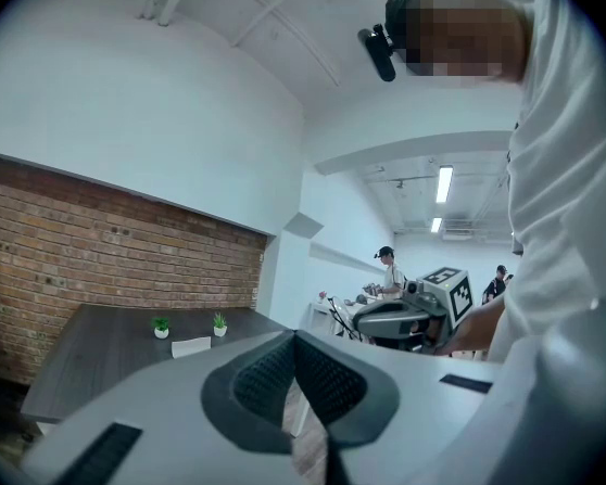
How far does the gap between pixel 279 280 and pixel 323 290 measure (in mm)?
1023

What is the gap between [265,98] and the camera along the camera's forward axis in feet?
4.091

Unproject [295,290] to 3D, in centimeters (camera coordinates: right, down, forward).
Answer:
(-6.3, 44.5, 148.4)

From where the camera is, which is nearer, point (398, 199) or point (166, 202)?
point (166, 202)

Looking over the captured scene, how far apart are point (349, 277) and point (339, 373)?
2.936 meters

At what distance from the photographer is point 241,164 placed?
1.101 metres

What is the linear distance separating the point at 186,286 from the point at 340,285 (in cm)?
219.7

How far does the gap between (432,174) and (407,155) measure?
2.099 m

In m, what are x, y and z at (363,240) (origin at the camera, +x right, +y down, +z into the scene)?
(1.133, -0.045, 3.014)

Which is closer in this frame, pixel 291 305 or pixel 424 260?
pixel 291 305

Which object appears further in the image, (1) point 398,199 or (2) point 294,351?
(1) point 398,199

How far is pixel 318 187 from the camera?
4.915 ft

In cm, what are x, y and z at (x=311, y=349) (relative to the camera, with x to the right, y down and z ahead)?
(0.6, 6.2, 8.5)

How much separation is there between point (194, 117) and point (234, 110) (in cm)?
34.6

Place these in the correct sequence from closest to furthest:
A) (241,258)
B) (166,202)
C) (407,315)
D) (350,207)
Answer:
(407,315) → (166,202) → (241,258) → (350,207)

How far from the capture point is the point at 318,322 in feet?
6.671

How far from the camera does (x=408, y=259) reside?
494.1cm

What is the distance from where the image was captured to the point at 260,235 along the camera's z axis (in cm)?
140.7

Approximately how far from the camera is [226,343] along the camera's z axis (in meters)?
0.641

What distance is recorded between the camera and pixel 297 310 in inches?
58.84

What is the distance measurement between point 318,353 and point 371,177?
3385 mm

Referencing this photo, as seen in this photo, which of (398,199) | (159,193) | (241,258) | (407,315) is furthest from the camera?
(398,199)

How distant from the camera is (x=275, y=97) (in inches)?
52.88
